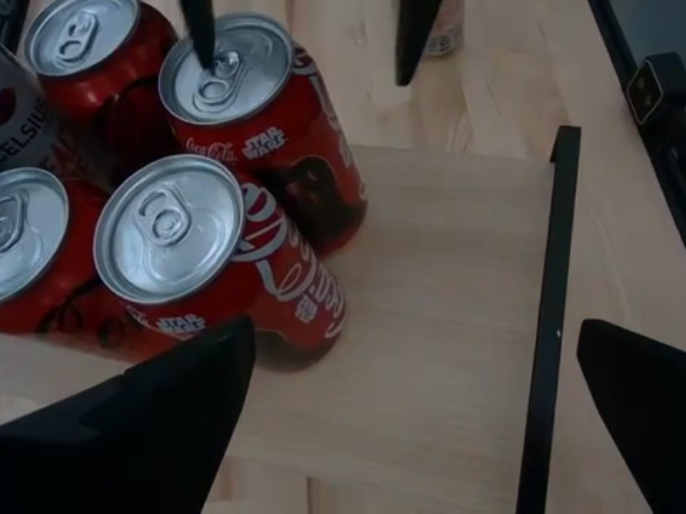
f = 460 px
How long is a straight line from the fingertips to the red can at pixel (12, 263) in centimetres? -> About 14.6 centimeters
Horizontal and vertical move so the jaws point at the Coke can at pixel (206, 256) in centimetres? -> Left: 6.5 centimeters; up: 0.7 centimeters
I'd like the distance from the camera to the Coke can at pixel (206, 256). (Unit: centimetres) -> About 14.6 centimeters
